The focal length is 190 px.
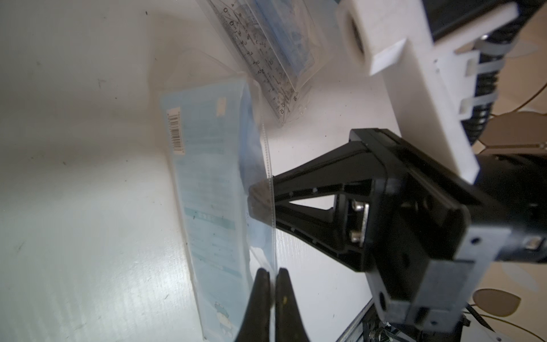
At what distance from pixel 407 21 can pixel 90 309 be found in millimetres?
248

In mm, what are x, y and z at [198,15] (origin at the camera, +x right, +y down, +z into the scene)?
(-66, -129, 169)

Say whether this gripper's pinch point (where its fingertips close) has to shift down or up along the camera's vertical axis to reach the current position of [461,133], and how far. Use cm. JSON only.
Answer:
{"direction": "up", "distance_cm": 6.6}

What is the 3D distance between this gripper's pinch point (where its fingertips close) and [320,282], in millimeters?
245

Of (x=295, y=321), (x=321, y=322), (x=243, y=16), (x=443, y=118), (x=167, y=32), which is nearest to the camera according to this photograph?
(x=295, y=321)

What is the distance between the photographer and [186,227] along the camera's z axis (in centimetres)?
17.0

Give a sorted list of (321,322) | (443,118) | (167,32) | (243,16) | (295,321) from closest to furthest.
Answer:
(295,321)
(443,118)
(167,32)
(243,16)
(321,322)

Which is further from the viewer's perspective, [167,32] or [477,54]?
[167,32]

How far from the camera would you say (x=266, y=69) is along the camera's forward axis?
0.704ft

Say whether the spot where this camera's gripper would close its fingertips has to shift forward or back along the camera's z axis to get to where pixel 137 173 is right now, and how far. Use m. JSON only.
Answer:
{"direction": "forward", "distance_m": 0.054}

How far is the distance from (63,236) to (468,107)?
0.248 metres

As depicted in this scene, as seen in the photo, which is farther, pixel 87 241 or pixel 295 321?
pixel 87 241

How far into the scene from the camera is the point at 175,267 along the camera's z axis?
0.170 m

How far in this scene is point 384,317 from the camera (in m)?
0.092

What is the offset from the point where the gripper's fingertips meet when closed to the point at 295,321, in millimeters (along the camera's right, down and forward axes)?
(8, -3, -31)

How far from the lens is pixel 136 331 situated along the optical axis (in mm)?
155

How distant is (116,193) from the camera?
14.2 cm

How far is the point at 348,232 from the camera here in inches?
4.58

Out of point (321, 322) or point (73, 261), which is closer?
point (73, 261)

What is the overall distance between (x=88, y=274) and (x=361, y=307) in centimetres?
44.0

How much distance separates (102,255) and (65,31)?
144mm

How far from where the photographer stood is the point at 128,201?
146 mm

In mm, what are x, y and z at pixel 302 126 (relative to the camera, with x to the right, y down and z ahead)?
(40, -56, 256)

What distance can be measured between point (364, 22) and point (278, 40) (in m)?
0.172

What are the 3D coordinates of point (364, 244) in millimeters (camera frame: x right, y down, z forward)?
(53, 40, 109)

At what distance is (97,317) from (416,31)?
0.827ft

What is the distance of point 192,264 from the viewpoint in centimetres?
17.8
